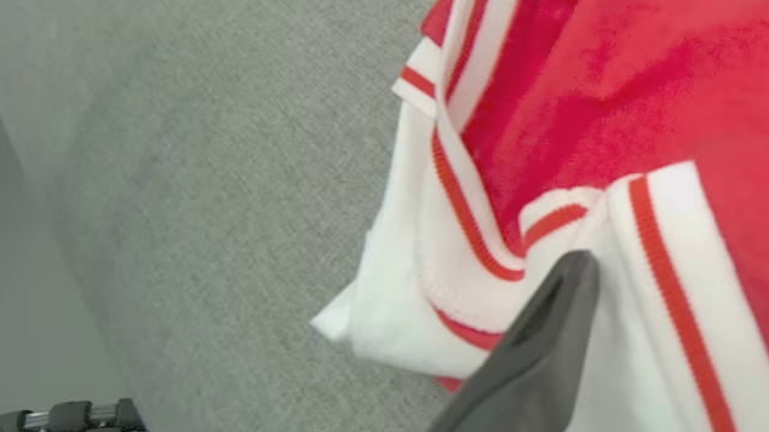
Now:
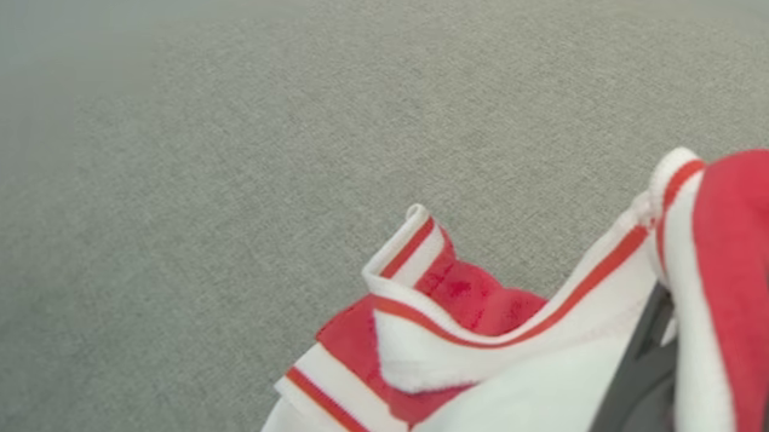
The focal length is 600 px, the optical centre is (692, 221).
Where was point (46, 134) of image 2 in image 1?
out of view
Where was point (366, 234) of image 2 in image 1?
out of view
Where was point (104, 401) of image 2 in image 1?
[239, 131]
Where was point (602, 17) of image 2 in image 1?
out of view
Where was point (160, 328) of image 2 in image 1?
[277, 59]
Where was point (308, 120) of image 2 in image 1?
out of view
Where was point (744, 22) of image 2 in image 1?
out of view
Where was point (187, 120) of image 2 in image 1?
out of view
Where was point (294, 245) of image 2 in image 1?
out of view
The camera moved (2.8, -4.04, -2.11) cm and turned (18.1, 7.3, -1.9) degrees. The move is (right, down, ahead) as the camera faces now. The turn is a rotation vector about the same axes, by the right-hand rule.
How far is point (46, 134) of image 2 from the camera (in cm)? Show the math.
In image 1: out of view, so can't triangulate
Depth: about 32.9 cm
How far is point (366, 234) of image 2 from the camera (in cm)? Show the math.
In image 1: out of view, so can't triangulate
Depth: about 25.8 cm
